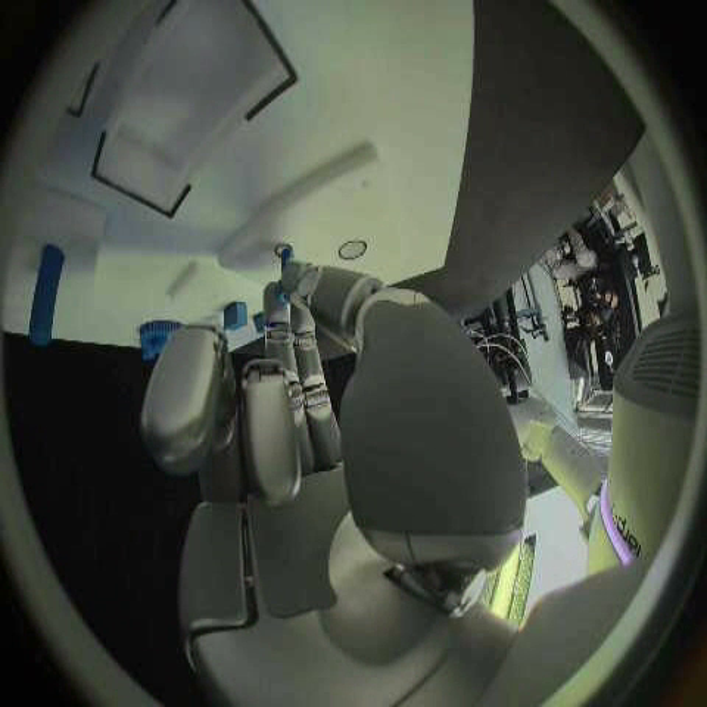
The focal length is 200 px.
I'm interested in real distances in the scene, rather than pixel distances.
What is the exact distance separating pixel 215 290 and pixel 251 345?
0.683 ft

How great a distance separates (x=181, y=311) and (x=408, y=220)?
0.216 m

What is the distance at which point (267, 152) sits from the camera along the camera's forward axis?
6.7 cm

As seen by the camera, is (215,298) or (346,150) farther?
(215,298)

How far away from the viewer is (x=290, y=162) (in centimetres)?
7.5

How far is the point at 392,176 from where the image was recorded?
9.5 centimetres

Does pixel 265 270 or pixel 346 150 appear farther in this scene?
pixel 265 270

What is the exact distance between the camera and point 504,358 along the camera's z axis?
0.512 meters

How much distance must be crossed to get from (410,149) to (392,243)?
0.252ft

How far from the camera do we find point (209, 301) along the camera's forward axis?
154 millimetres

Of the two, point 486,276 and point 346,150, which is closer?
point 346,150

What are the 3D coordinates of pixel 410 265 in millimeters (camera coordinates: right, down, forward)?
(66, -73, 199)

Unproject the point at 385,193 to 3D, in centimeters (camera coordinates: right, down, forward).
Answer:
(2.2, -7.6, 10.5)

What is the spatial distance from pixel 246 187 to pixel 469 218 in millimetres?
167

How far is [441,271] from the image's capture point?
0.759 ft

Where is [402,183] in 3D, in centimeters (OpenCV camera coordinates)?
(3.2, -8.0, 10.0)

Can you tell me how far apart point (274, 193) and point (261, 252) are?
3.8 cm

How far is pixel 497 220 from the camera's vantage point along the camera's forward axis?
14.1 cm

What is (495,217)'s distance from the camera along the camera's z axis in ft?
0.454

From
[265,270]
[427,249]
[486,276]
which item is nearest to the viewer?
[265,270]

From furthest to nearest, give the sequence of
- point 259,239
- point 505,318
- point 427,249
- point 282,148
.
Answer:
point 505,318
point 427,249
point 259,239
point 282,148

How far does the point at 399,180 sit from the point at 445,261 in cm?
13.5

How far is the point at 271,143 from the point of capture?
6.4 cm
